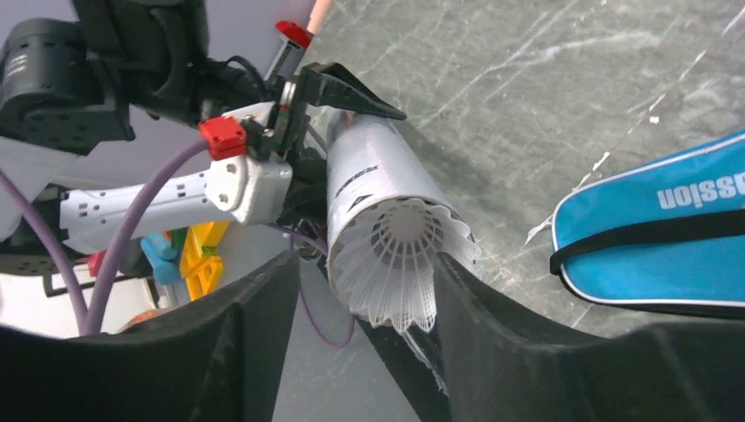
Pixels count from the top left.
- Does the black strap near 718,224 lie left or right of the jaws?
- right
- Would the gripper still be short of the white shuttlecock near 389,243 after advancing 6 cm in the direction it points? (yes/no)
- no
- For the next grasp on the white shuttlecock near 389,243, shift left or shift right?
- right
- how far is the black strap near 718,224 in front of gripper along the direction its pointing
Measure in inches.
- approx. 3.6 in
